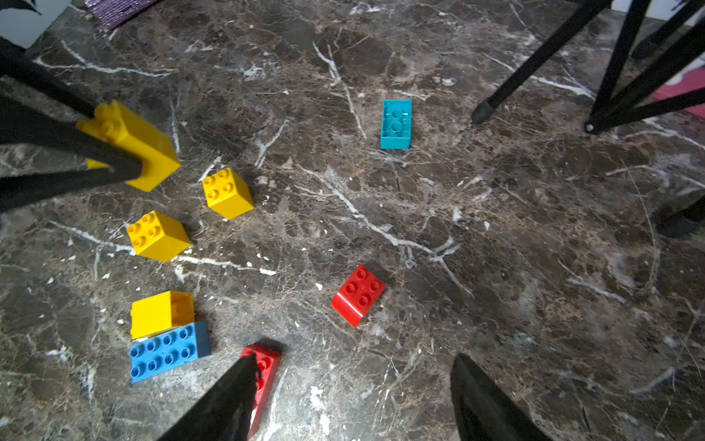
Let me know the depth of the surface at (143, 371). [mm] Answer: 227 millimeters
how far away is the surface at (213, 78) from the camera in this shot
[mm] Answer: 348 millimeters
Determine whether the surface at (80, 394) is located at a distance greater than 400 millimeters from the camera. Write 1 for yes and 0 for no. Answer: 0
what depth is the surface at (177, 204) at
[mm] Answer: 297 millimeters
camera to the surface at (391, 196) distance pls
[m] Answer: 0.275 meters
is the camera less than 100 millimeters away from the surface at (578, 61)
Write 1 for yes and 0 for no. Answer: 0
